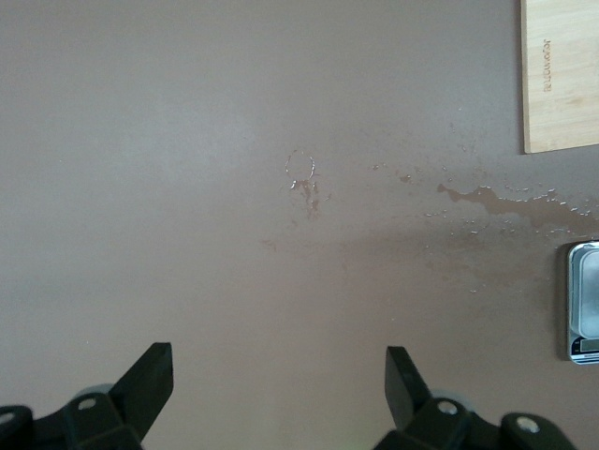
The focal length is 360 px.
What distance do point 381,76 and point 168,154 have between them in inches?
13.63

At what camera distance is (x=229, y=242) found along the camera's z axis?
0.590 metres

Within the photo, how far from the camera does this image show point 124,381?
118 millimetres

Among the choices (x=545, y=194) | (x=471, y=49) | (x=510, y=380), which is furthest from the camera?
(x=510, y=380)

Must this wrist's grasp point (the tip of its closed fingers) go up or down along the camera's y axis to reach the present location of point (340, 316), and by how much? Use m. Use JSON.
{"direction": "down", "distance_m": 0.084}

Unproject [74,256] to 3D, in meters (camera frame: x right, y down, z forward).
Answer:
(-0.382, 0.046, 0.603)

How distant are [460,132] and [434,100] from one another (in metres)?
0.062

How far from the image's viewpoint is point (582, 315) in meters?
0.554

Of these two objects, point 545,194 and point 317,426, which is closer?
point 545,194

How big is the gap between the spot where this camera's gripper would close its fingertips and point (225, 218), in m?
0.441

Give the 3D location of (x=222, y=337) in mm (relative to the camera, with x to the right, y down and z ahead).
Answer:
(-138, 187, 623)

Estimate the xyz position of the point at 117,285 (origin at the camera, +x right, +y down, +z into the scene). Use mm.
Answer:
(-313, 95, 611)

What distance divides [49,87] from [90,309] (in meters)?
0.363

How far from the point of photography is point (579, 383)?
616 mm

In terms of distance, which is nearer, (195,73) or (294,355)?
(195,73)

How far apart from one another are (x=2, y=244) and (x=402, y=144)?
0.676 m

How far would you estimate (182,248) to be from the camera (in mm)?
595

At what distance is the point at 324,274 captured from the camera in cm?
59.5

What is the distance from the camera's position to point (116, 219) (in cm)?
58.9

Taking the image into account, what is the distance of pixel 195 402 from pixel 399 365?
24.51 inches

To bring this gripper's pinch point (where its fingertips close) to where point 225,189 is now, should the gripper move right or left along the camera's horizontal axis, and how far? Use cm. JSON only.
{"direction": "left", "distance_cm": 11.2}

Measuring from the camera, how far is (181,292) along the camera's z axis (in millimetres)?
609

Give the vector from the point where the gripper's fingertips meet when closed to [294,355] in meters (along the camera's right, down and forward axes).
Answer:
(-0.004, 0.156, 0.460)

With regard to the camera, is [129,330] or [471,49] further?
[129,330]

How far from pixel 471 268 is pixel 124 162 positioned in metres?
0.579

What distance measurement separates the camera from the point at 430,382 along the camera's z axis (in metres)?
0.625

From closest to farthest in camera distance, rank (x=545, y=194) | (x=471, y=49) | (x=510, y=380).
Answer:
(x=471, y=49) → (x=545, y=194) → (x=510, y=380)
